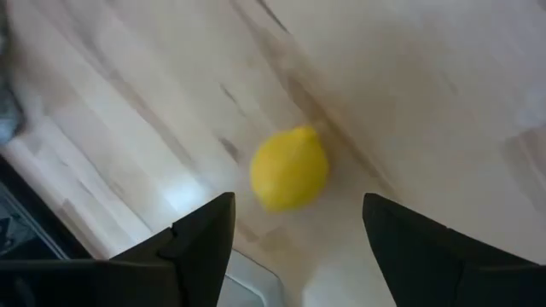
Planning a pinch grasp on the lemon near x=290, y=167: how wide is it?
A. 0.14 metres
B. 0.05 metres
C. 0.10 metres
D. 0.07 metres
B

